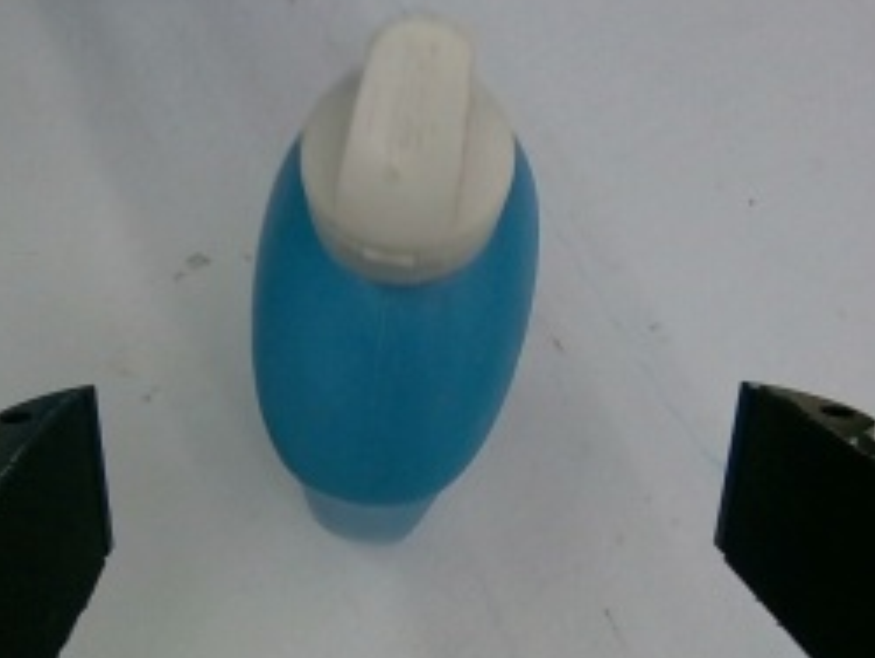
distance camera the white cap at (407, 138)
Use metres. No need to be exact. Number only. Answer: 0.11
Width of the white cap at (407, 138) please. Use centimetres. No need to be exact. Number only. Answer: 3
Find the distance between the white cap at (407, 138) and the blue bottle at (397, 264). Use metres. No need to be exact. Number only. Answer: 0.02
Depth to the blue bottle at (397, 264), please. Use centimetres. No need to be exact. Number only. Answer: 11
